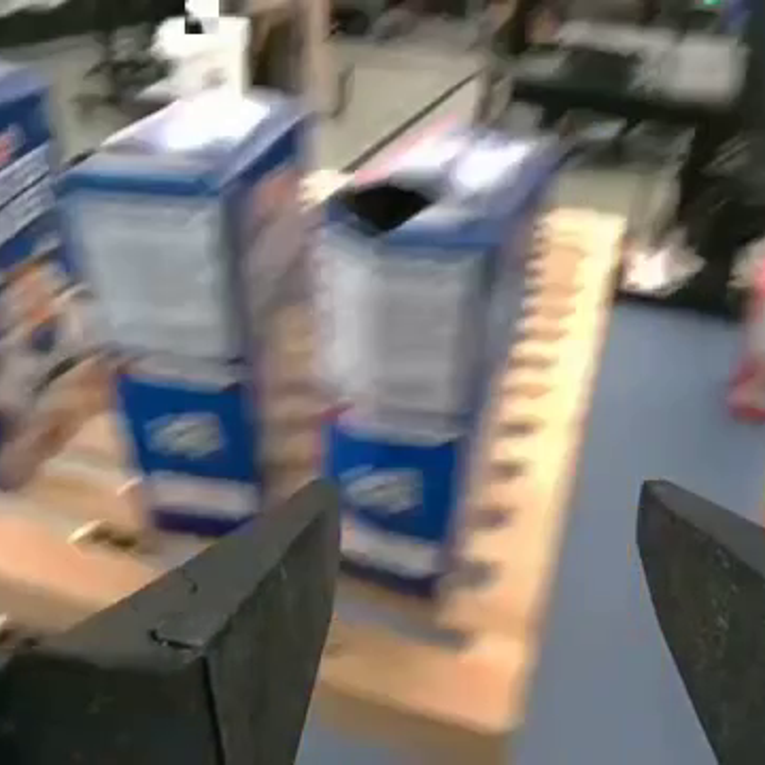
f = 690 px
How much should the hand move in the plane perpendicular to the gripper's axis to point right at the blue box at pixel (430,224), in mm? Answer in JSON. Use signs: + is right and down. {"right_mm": -10, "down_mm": -39}
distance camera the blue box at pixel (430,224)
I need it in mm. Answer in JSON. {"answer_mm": 141}
